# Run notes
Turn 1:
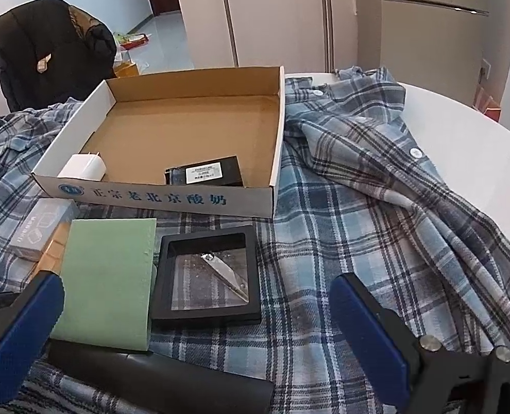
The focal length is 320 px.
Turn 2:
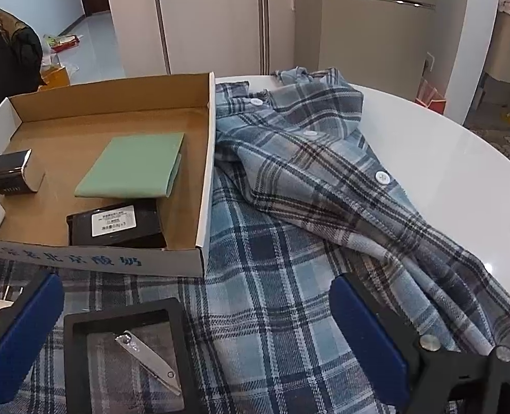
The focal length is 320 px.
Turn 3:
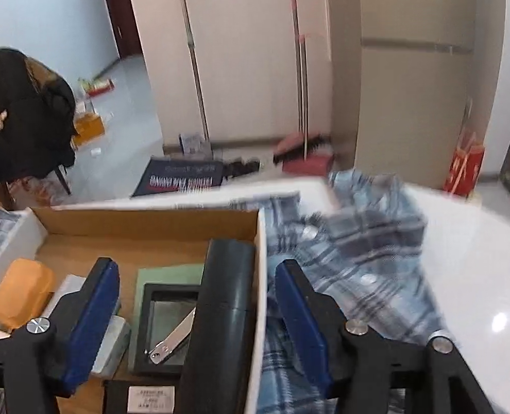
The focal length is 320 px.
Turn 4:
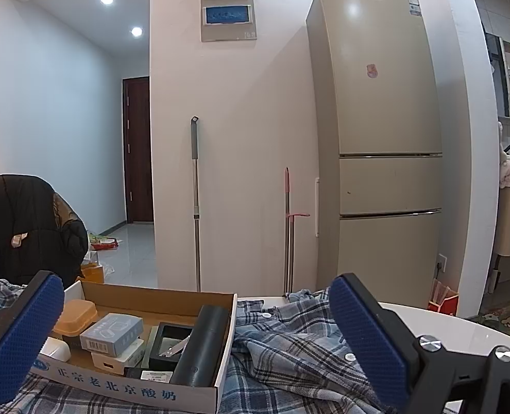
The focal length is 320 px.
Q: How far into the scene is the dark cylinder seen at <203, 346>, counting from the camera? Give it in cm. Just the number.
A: 30.5
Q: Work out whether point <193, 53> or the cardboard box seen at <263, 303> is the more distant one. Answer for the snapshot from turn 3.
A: point <193, 53>
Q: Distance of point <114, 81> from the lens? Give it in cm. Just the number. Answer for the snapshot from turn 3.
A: 305.7
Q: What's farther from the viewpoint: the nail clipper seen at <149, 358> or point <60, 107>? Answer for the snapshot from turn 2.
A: point <60, 107>
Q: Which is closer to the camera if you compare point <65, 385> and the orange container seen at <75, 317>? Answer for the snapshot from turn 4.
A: point <65, 385>
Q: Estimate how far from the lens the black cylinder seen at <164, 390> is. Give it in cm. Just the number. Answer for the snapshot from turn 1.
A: 15.9
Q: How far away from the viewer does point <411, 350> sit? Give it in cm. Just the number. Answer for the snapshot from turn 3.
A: 7.7
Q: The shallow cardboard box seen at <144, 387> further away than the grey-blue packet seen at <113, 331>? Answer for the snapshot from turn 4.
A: nope
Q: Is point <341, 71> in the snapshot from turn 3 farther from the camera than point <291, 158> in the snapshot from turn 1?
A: yep
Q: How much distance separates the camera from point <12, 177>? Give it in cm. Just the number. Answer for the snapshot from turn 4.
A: 125.0
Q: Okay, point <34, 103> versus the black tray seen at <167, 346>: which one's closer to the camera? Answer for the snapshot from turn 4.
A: black tray seen at <167, 346>
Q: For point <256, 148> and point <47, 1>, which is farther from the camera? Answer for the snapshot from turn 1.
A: point <47, 1>
